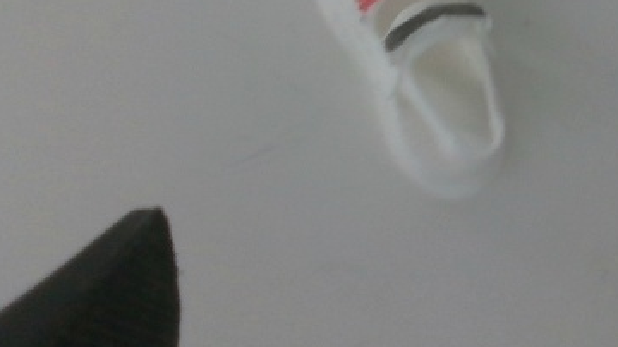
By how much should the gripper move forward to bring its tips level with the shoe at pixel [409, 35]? Approx. 6.4 inches
